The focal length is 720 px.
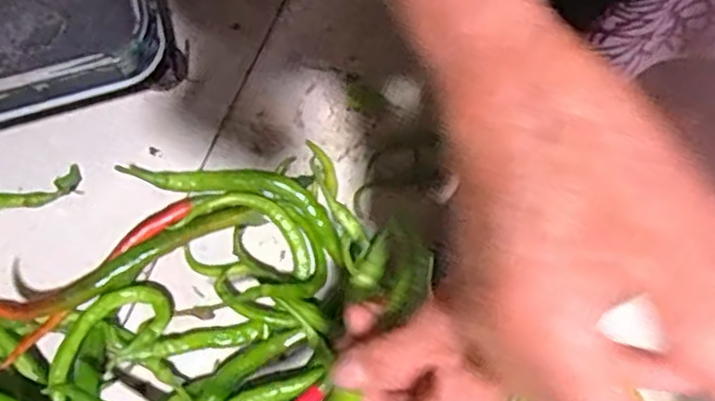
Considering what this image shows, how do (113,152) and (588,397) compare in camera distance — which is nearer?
(588,397)

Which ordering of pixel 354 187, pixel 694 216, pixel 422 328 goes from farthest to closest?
pixel 354 187
pixel 422 328
pixel 694 216

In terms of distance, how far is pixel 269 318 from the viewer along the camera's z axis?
0.50 meters

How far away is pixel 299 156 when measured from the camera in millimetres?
571

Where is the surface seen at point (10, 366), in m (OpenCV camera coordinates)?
(-0.238, 0.114, 0.484)

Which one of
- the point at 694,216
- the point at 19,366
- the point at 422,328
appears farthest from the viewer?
the point at 19,366

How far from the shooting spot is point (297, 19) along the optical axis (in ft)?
2.04

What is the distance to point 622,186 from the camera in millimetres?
185

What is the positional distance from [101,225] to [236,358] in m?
0.16

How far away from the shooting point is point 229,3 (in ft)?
2.03

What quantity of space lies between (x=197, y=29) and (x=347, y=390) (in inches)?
14.92

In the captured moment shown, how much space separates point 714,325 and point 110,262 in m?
0.42

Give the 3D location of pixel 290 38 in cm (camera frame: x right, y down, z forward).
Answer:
(-5.7, -13.8, 61.5)

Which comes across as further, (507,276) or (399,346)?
(399,346)

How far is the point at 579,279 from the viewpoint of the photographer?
0.19 metres

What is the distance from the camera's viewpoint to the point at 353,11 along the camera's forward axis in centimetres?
62.1

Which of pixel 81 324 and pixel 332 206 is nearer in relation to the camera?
pixel 81 324

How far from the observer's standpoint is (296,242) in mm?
534

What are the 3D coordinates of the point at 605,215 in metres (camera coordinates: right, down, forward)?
(0.062, 0.004, 0.185)

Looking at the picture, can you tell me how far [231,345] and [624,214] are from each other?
0.38m

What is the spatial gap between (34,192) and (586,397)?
482 mm

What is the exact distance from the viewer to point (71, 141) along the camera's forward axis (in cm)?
58.2

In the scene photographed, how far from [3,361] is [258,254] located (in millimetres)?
193
